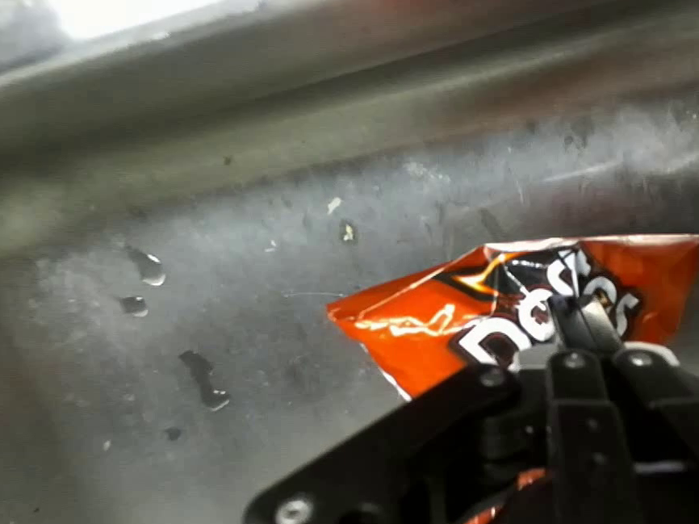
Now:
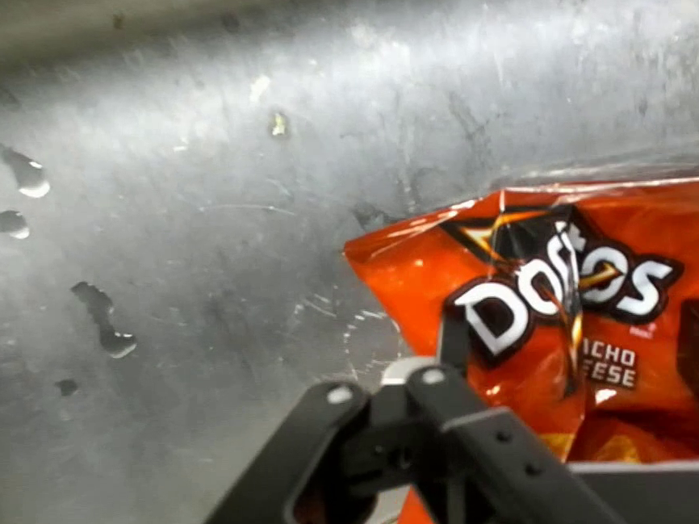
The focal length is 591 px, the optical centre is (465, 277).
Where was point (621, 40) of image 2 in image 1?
[613, 172]
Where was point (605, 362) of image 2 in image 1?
hidden
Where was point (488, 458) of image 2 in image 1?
on the gripper
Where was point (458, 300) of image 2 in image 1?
moved
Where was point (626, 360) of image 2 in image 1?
hidden
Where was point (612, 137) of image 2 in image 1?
hidden
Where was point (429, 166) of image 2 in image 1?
hidden
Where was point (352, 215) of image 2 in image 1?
hidden
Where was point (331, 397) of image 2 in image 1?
on the gripper
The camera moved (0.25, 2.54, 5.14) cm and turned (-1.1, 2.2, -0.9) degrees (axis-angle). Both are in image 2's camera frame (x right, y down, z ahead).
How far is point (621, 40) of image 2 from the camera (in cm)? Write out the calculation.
In image 1: (613, 172)
Lens distortion: small
With the camera's turn undone = (613, 172) rotated by (1.1, -2.2, 0.9) degrees = (591, 163)
Disparity in y = 163 - 40 = 123 px
Pixels from centre = 163 - 277 = -114 px
Depth = (focal length · move down - pixels from centre · move ahead) / disparity = (591 · 2.54 - (-114) · 5.14) / 123 = (1501.14 - (-585.96)) / 123 = 2087.1 / 123 = 17.0 cm
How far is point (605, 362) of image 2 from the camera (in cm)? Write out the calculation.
In image 1: hidden, so can't triangulate
Estimated depth ≈ 15.7 cm
